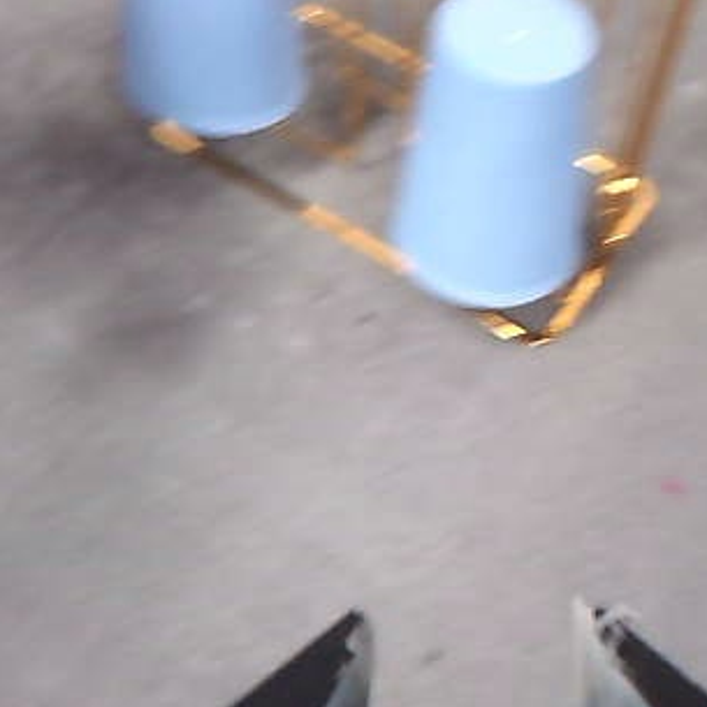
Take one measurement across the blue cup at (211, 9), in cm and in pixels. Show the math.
True span: about 6.6 cm
Endpoints: (126, 9), (293, 9)
Span in the image = 293 - 126 = 167 px
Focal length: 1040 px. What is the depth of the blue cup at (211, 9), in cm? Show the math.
Depth = focal length * true span / span in the image = 1040 * 6.6 / 167 = 41.1 cm
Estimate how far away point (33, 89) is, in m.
0.523
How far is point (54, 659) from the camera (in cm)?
38.0
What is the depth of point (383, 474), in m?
0.438
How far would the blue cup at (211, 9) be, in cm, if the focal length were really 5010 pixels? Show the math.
Depth = focal length * true span / span in the image = 5010 * 6.6 / 167 = 198.0 cm
